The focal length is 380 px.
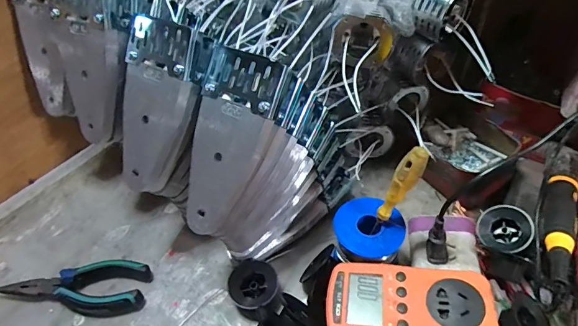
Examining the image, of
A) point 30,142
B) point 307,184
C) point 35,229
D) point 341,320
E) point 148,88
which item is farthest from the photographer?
point 30,142

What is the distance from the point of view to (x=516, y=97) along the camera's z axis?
444 mm

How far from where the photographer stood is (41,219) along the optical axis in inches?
18.57

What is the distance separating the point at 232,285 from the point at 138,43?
245mm

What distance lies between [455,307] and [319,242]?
15.6 centimetres

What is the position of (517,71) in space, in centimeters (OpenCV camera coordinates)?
(33.5, -13.3, 56.2)

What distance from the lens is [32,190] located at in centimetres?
51.0

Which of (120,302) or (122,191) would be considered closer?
(120,302)

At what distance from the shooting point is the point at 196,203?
33.6 centimetres

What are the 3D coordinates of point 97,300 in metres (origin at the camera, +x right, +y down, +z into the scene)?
(-0.191, 0.136, 0.381)

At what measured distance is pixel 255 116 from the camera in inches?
12.14

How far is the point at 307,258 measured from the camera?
41.0 centimetres

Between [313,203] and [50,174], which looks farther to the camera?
[50,174]

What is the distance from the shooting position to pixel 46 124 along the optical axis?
51.0 centimetres

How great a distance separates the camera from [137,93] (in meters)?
0.361

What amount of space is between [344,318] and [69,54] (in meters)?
0.359

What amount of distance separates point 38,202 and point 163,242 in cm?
18.8

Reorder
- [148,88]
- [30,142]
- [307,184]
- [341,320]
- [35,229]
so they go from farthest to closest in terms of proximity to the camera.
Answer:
[30,142] → [35,229] → [307,184] → [148,88] → [341,320]

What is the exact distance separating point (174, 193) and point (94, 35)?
0.166 metres

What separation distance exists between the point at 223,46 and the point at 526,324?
0.347 metres

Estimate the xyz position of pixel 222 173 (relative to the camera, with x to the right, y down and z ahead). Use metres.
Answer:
(-0.057, 0.009, 0.327)

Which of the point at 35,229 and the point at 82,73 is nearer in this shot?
the point at 82,73

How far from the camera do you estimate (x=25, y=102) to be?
0.480 metres
